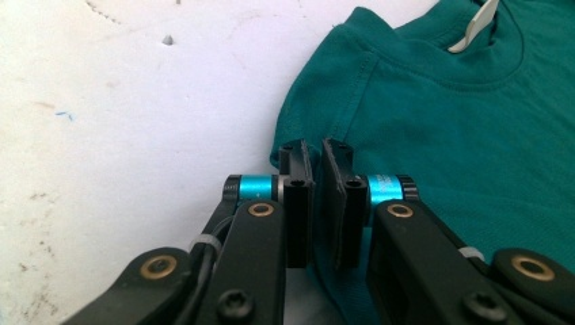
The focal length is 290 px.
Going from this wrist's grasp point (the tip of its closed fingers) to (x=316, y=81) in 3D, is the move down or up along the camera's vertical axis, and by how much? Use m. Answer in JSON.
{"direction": "up", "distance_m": 0.040}

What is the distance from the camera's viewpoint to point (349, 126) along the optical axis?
112mm

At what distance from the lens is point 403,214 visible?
0.236 ft

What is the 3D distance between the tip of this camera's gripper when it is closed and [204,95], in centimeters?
6.1

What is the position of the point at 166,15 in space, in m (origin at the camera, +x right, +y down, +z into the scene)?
(-0.063, -0.076, 0.152)

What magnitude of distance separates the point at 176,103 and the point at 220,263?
0.292 ft

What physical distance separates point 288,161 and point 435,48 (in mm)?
114

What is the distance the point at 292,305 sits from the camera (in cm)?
9.2

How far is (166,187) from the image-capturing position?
0.105 meters

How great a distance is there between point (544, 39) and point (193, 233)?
0.232 meters

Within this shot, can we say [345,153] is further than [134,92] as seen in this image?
No

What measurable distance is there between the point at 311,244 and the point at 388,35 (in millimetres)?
116

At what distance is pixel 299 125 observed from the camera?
4.32 inches

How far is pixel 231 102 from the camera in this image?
129 millimetres

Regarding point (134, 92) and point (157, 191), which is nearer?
point (157, 191)

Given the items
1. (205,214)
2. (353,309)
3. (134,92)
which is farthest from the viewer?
(134,92)

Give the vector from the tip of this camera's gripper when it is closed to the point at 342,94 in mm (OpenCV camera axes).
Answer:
(13, -35, 11)

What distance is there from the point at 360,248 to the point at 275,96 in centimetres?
7.9

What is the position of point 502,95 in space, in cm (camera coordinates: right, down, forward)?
(10.8, -3.3, 14.5)

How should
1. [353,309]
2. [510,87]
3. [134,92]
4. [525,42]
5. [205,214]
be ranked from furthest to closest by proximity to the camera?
[525,42], [510,87], [134,92], [205,214], [353,309]

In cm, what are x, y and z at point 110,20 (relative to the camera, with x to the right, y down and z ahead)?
(-8.7, -7.0, 14.4)

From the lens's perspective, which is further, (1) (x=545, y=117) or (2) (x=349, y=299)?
(1) (x=545, y=117)

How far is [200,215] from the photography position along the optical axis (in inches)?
4.00

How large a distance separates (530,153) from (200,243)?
0.136 meters

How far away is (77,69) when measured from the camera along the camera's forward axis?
12.6cm

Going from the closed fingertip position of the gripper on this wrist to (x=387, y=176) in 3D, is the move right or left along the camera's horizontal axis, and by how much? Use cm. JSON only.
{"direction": "right", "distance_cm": 1.9}

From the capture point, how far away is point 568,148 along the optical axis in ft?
0.420
